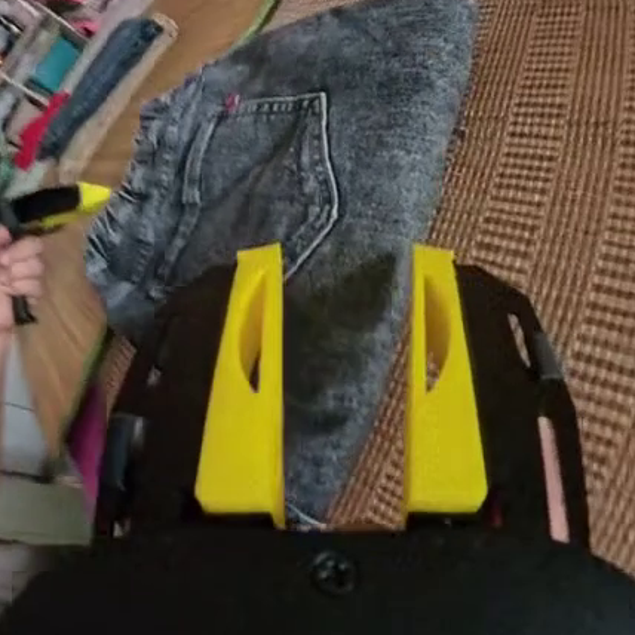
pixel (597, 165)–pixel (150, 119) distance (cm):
51.8
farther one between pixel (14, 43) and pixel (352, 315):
pixel (14, 43)
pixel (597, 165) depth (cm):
24.3
